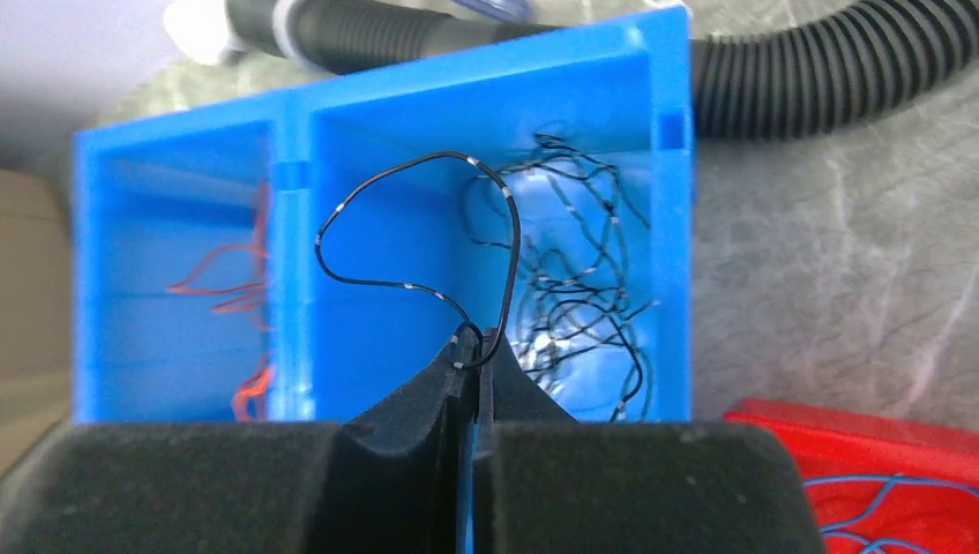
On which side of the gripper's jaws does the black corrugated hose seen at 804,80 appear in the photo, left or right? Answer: right
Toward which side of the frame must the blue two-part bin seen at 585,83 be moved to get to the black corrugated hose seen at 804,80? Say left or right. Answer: right
